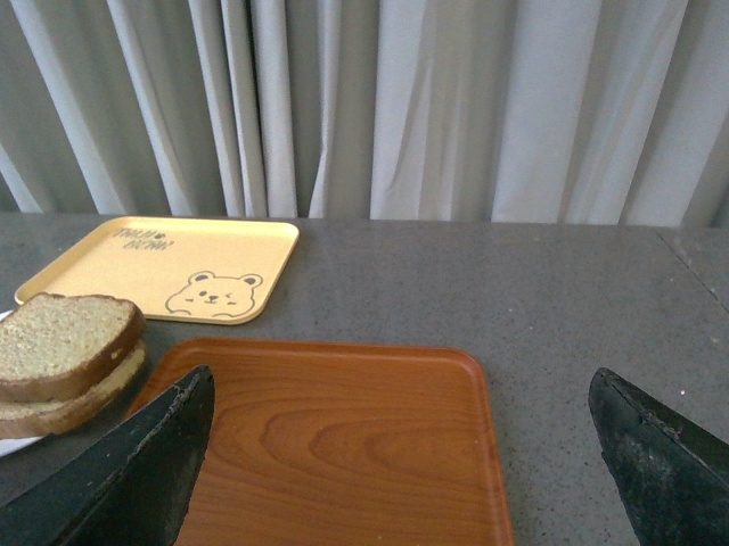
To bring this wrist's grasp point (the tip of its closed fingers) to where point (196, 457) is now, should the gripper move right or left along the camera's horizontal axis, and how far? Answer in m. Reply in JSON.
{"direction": "left", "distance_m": 0.041}

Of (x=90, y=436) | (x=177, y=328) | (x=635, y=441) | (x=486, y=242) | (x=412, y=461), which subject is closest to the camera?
(x=635, y=441)

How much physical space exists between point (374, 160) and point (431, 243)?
14.2 cm

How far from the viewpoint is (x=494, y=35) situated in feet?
1.811

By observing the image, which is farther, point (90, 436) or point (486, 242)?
point (486, 242)

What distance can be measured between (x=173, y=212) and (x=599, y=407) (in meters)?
0.741

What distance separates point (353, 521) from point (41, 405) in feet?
0.811

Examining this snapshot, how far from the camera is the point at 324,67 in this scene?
57.2 cm

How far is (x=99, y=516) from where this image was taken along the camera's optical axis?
0.205ft

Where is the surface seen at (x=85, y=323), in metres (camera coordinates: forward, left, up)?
(0.381, 0.236, -0.038)

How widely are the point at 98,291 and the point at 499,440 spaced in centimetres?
48.7

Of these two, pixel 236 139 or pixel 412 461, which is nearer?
pixel 412 461

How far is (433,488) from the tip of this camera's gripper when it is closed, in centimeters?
27.0

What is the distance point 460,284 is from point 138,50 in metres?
0.513

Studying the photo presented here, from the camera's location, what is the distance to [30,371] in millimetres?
338

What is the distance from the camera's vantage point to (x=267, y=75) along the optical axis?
583 millimetres

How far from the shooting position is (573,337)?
474 mm

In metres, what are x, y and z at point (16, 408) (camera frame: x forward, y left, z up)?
(0.336, 0.261, -0.098)

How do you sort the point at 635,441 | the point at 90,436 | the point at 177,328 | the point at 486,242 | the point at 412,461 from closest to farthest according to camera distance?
the point at 635,441
the point at 412,461
the point at 90,436
the point at 177,328
the point at 486,242

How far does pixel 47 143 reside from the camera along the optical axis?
0.702m

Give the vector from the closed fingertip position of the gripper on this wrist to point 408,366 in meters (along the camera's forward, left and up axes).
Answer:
(0.336, -0.034, -0.062)

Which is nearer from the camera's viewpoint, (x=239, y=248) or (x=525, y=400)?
(x=525, y=400)

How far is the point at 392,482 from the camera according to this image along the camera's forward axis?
1.102ft

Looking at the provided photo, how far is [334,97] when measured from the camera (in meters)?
0.590

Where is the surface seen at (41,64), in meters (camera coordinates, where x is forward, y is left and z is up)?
(0.609, 0.438, 0.291)

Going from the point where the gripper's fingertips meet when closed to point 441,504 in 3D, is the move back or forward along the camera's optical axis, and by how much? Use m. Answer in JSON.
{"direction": "forward", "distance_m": 0.221}

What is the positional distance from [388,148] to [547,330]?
311 mm
